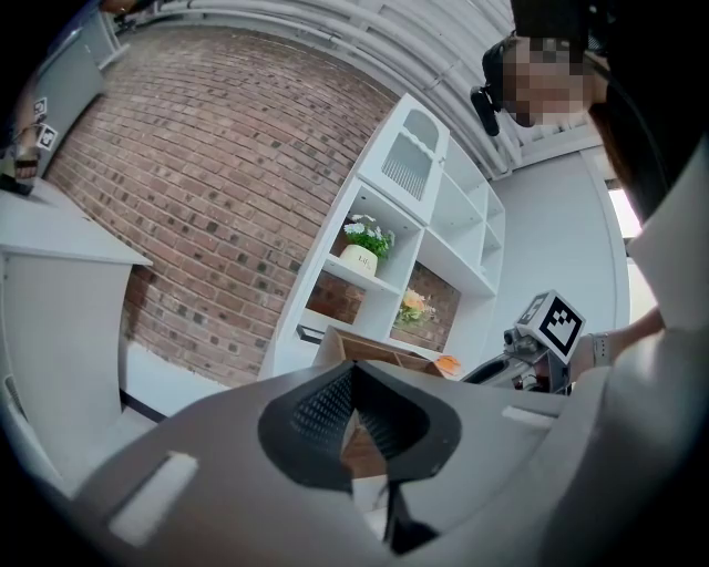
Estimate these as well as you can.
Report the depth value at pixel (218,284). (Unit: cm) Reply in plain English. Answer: Estimated at 55.7 centimeters.
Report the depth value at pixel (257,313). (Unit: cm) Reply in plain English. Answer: Estimated at 62.3 centimeters.
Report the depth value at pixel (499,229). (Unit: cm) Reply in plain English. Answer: Estimated at 91.4 centimeters.
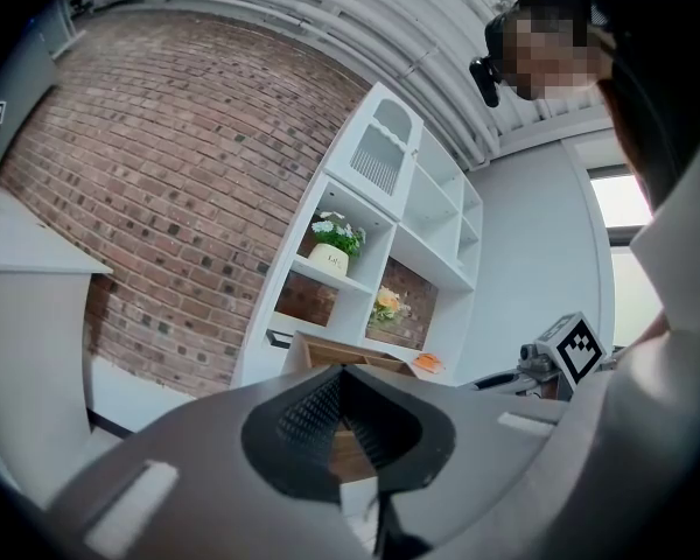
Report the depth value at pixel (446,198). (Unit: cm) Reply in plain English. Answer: Estimated at 77.4 centimeters.
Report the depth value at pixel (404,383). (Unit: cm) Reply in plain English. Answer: Estimated at 7.3 centimeters.
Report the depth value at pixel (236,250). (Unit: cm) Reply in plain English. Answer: Estimated at 59.6 centimeters.
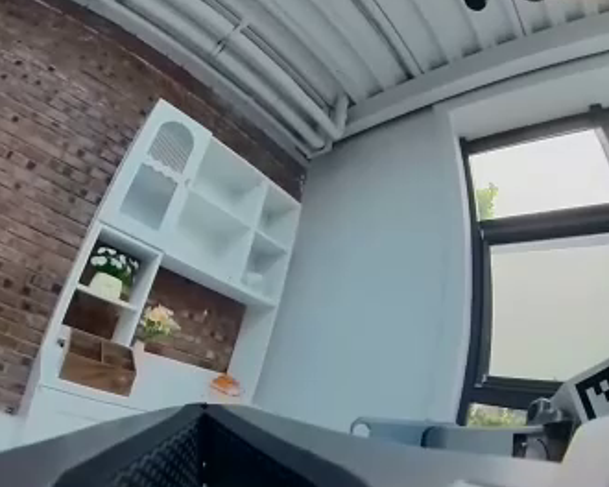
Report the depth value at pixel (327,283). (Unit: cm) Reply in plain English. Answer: Estimated at 185.9 centimeters.
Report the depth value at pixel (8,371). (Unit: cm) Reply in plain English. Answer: Estimated at 63.0 centimeters.
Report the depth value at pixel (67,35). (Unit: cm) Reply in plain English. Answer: Estimated at 98.6 centimeters.
